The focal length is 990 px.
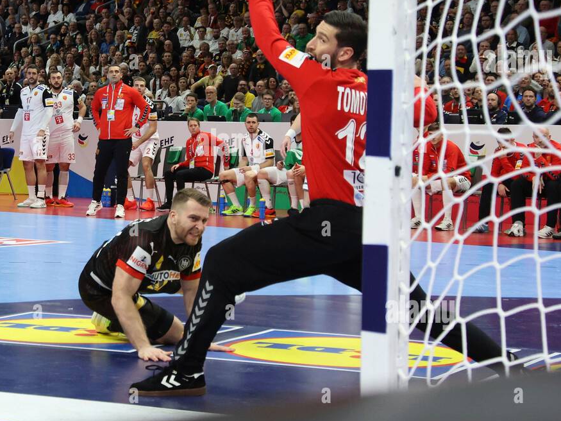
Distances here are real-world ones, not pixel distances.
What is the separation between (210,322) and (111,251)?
141 cm

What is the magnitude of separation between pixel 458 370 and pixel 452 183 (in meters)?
0.96

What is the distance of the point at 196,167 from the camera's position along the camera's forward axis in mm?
14802

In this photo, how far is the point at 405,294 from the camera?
334 cm

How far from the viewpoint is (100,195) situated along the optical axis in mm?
14581

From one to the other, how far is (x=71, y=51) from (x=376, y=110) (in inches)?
751

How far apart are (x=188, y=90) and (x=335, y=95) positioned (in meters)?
14.2

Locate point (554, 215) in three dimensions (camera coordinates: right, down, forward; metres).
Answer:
(3.60, 0.06, 13.27)

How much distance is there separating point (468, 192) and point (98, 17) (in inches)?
814

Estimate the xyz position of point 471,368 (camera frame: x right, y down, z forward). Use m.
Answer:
(0.79, 0.65, 4.16)

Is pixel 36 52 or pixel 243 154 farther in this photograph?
pixel 36 52

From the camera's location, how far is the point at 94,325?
5944 mm

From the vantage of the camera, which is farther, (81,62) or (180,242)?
(81,62)

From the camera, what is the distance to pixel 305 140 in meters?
4.18

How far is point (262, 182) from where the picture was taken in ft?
47.8

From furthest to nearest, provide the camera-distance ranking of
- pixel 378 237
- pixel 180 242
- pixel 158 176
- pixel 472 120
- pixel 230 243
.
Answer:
pixel 158 176
pixel 472 120
pixel 180 242
pixel 230 243
pixel 378 237

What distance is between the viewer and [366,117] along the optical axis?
3565 millimetres

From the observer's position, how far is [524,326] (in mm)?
6412

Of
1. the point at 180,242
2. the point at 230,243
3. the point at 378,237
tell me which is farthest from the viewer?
the point at 180,242

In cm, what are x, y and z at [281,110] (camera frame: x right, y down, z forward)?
(1, -159, 1565)

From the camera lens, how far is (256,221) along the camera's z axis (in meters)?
14.0

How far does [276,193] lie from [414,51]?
12.0 m

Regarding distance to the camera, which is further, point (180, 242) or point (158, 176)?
point (158, 176)
